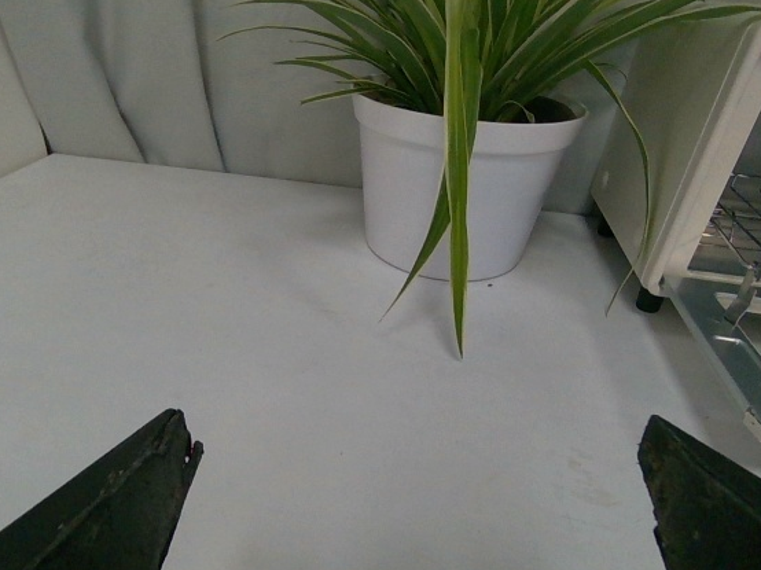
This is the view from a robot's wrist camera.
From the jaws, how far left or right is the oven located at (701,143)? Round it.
8 in to the right
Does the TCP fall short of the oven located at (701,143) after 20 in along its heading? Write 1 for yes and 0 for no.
0
